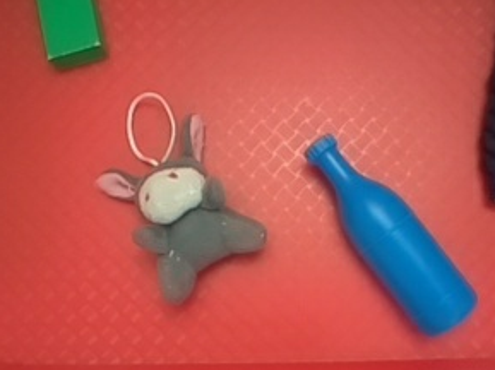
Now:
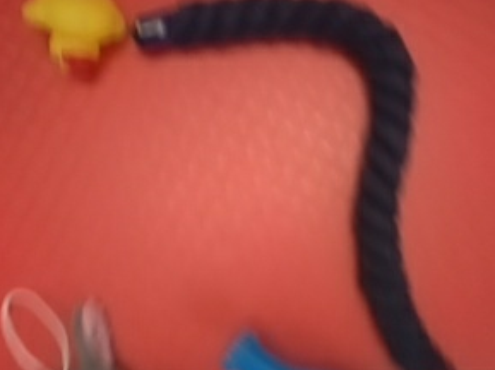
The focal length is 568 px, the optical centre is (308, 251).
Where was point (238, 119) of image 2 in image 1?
[335, 22]
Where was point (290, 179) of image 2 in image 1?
[360, 71]
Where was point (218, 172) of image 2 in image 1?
[311, 54]
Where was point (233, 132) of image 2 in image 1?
[329, 30]
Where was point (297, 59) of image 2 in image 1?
out of view
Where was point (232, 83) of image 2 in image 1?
out of view
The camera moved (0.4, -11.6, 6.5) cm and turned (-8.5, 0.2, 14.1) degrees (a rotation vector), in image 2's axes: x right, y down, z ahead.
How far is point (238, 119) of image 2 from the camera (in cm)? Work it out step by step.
In image 1: (335, 22)
Lens distortion: small
With the camera's turn undone = (335, 22) rotated by (8.5, -0.2, -14.1) degrees = (263, -82)
Parallax in y = -82 − 119 = -201 px
Pixels from centre = -82 − 251 = -333 px
Depth = (focal length × move down − pixels from centre × move ahead) / parallax = (568 × (-11.6) − (-333) × 6.5) / (-201) = (-6588.8 − (-2164.5)) / (-201) = -4424.3 / (-201) = 22.0 cm
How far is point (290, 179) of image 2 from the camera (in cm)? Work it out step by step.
In image 1: (360, 71)
Lens distortion: small
With the camera's turn undone = (360, 71) rotated by (8.5, -0.2, -14.1) degrees = (302, -34)
Parallax in y = -34 − 179 = -213 px
Pixels from centre = -34 − 251 = -285 px
Depth = (focal length × move down − pixels from centre × move ahead) / parallax = (568 × (-11.6) − (-285) × 6.5) / (-213) = (-6588.8 − (-1852.5)) / (-213) = -4736.3 / (-213) = 22.2 cm
